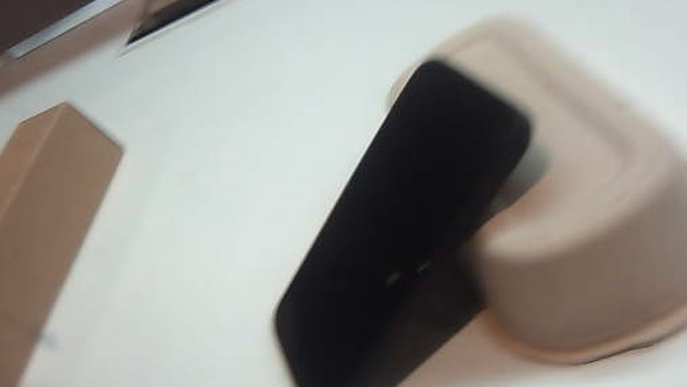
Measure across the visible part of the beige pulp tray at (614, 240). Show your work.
Real size ~ 13.2 cm
Opposite edges: (557, 49), (636, 347)
Size in the image = sqrt((636 - 557)**2 + (347 - 49)**2) = 308 px
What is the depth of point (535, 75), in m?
0.275
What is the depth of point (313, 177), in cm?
40.1
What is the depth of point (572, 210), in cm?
22.4
